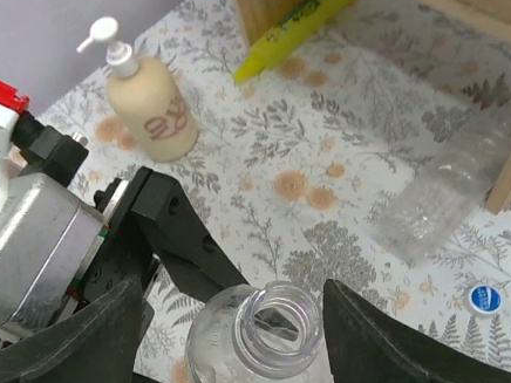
Q: If a robot asked for the leftmost of the bottle at x=145, y=97 and the cap at x=484, y=299 picked the bottle at x=145, y=97, did it make a mistake?
A: no
Q: An instruction says 'move ___ from the cap at x=484, y=299 to reach the bottle at x=145, y=97' in the camera's view. Which word would make it wrong, right or left?
A: right
